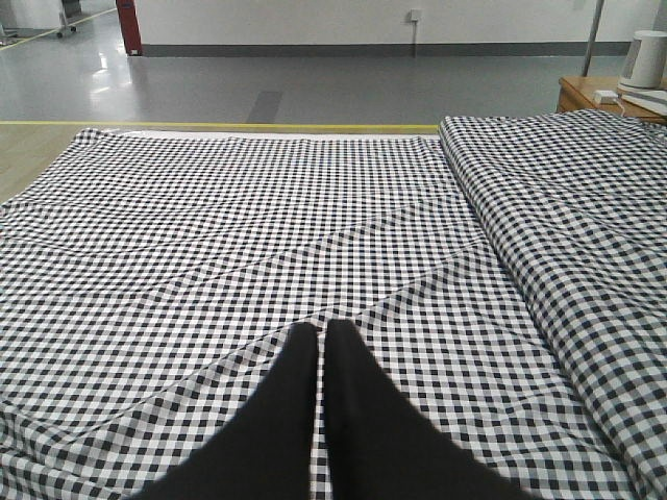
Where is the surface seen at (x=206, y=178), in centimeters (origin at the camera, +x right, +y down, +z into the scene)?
(-28.2, -12.5, 125.7)

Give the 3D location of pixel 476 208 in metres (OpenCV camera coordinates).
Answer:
(0.309, -0.042, 1.038)

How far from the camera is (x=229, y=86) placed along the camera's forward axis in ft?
12.82

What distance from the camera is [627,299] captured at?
26.94 inches

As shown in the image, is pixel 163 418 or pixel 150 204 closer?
pixel 163 418

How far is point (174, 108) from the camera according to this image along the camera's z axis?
3.52 meters

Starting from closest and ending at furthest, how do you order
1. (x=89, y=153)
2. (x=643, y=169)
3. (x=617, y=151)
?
(x=643, y=169)
(x=617, y=151)
(x=89, y=153)

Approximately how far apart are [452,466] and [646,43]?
2.07m

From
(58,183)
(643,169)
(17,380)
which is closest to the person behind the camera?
(17,380)

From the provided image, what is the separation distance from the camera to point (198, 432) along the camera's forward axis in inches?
24.35

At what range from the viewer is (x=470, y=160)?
1.15 metres

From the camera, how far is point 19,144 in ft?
9.60

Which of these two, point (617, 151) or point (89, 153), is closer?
point (617, 151)

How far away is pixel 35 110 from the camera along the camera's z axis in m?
3.54

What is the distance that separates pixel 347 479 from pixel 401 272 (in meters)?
0.84

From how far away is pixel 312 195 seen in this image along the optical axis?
3.838ft

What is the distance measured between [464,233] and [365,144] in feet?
1.73

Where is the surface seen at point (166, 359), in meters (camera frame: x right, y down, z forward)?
(-0.219, 0.182, 0.725)

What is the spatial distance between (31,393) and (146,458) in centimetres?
20.7

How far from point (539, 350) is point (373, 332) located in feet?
0.76

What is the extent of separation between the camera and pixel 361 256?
3.092 ft

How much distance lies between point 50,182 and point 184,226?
431 mm

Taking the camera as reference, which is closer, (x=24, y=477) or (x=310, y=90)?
(x=24, y=477)
